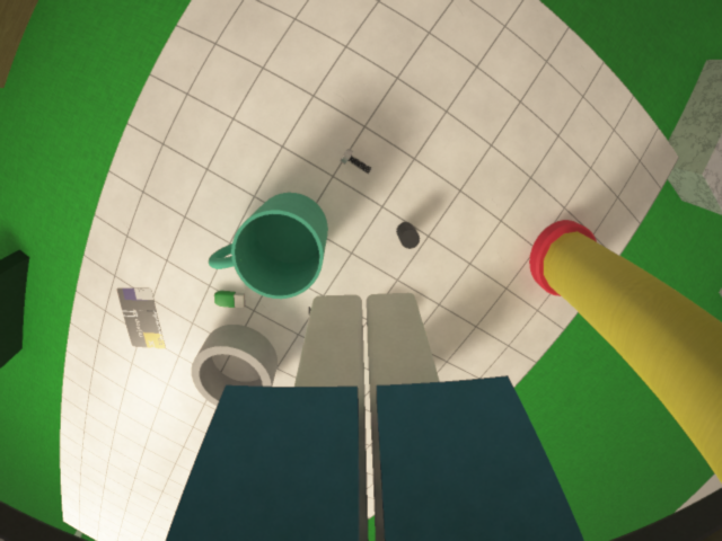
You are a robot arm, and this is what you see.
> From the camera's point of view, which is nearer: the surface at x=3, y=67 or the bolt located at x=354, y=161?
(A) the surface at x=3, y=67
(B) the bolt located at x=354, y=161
(B)
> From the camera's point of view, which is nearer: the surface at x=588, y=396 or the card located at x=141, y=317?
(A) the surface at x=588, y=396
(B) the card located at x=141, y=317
(B)
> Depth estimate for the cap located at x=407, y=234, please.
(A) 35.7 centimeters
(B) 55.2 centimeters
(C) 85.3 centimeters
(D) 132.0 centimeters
(A)
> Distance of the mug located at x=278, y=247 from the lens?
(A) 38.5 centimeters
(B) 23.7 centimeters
(A)
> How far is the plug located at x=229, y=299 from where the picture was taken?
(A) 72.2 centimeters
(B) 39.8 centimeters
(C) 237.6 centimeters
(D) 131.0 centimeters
(B)
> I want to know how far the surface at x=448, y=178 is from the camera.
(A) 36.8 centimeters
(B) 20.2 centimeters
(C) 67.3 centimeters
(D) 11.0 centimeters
(A)
